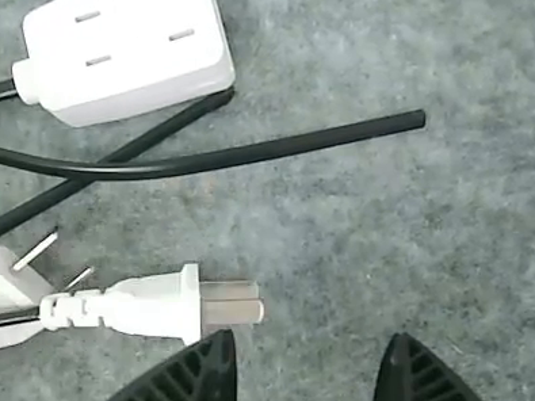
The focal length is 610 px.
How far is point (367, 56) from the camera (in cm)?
16.9
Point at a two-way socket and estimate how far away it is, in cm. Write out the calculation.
Pixel: (129, 44)
Endpoints: (12, 78), (221, 18)
Span in the image = √((221 − 12)² + (78 − 18)²) = 217 px
Physical span ≈ 5.8 cm
Depth = focal length × physical span / span in the image = 610 × 5.8 / 217 = 16.3 cm
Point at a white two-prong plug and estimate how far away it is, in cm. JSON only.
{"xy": [155, 305], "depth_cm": 14.9}
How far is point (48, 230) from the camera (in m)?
0.169
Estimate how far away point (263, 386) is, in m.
0.162
